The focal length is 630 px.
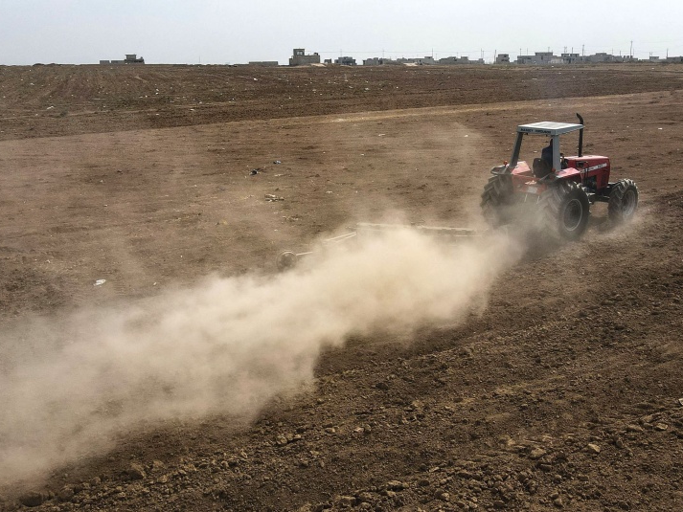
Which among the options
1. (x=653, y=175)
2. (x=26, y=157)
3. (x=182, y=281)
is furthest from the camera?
(x=26, y=157)

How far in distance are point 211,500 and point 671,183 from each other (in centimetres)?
1188

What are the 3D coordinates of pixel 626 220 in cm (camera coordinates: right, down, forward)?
(464, -58, 1020)

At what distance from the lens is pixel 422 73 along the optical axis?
178ft

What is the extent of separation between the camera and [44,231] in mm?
10975

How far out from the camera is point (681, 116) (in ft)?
74.1

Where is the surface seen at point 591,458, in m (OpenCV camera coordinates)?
(1.85, 1.50, 4.64)

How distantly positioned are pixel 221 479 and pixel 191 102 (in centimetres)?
2667

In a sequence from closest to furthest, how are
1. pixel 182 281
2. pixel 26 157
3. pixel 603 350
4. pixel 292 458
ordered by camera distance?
pixel 292 458 < pixel 603 350 < pixel 182 281 < pixel 26 157

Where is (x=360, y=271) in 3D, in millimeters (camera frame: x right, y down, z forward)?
(248, 197, 8145)

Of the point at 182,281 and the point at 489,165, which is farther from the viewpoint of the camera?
the point at 489,165

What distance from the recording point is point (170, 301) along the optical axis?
7.79 m

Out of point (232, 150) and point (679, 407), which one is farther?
point (232, 150)

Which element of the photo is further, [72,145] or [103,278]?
[72,145]

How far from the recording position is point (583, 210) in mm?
9332

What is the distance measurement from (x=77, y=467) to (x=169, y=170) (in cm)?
1181

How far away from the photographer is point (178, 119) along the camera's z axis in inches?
958

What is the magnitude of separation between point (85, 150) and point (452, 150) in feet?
34.7

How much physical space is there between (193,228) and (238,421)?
6.21 m

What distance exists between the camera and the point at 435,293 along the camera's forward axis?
7.73 m

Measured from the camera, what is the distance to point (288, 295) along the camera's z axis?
7.63m

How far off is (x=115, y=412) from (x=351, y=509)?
240 cm

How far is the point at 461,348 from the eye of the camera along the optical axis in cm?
639
